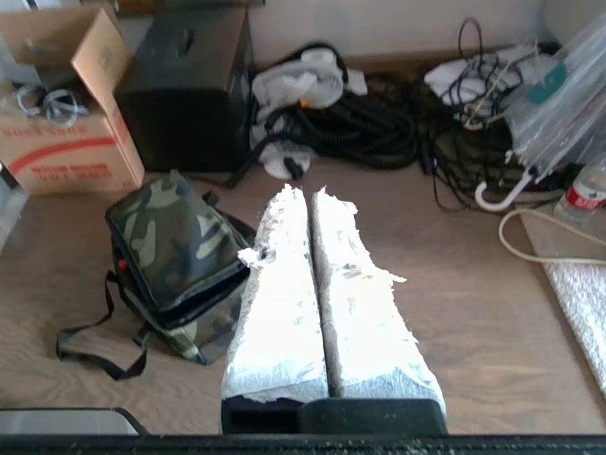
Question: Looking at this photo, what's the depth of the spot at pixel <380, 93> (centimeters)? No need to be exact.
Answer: 118 centimeters

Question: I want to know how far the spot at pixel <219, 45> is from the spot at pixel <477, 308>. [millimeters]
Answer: 788 millimeters

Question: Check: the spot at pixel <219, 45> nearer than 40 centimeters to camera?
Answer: no

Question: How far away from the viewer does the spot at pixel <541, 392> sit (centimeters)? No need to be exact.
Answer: 69 centimeters

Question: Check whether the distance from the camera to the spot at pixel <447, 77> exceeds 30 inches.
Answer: yes

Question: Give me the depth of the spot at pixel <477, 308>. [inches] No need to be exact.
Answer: 31 inches

